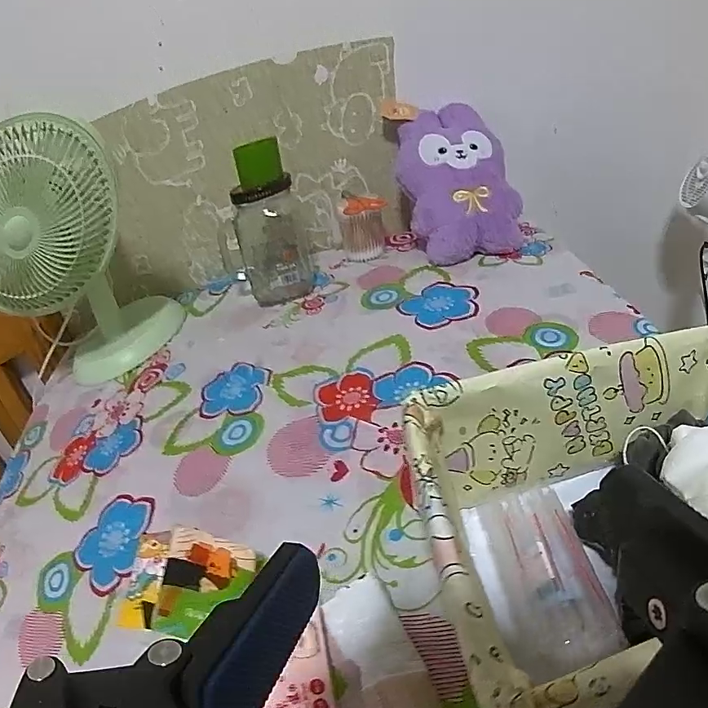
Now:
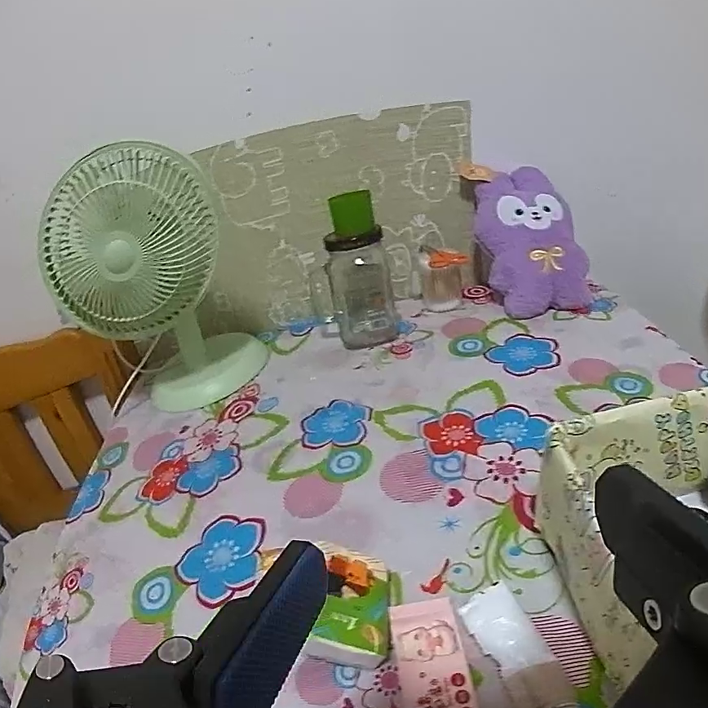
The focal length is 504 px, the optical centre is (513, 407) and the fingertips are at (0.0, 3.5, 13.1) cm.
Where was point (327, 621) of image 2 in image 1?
[181, 617]
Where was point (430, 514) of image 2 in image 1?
[311, 491]
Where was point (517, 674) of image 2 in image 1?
[378, 684]
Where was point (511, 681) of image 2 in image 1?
[372, 692]
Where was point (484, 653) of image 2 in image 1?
[346, 658]
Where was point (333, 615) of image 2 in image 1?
[187, 611]
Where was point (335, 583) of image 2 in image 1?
[194, 575]
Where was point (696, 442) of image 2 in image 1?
[603, 411]
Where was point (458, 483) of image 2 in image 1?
[345, 454]
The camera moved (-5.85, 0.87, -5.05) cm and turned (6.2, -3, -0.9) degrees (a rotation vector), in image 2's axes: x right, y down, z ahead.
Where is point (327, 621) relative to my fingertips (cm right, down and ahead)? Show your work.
Same point in image 1: (181, 617)
Lens distortion: too large to triangulate
Estimated depth ≈ 24.6 cm
Right of the camera ≈ -10.3 cm
Down from the camera ≈ 11.8 cm
From the fingertips = (right, down, depth) − fingertips = (-10.3, 11.8, 24.6) − (0.0, 3.5, 13.1) = (-10.3, 8.3, 11.5) cm
If I closed now, would that point be between the fingertips? no
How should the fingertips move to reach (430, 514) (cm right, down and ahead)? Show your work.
Same point in image 1: (311, 491)
Lens distortion: too large to triangulate
Estimated depth ≈ 36.7 cm
Right of the camera ≈ -6.2 cm
Down from the camera ≈ 8.0 cm
From the fingertips = (right, down, depth) − fingertips = (-6.2, 8.0, 36.7) − (0.0, 3.5, 13.1) = (-6.2, 4.5, 23.6) cm
If I closed now, would that point be between the fingertips? no
